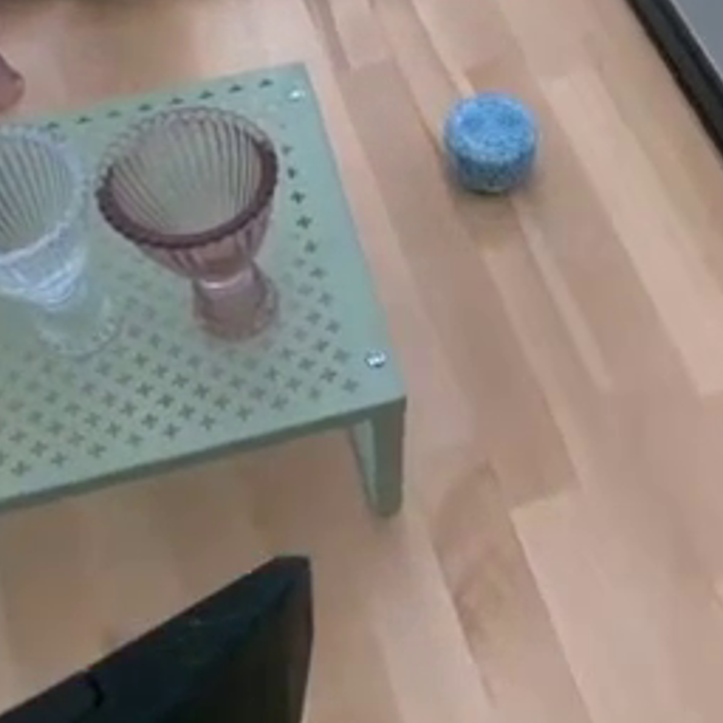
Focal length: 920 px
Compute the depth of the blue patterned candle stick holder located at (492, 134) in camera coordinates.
~0.605 m

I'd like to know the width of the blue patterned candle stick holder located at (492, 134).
~0.060 m

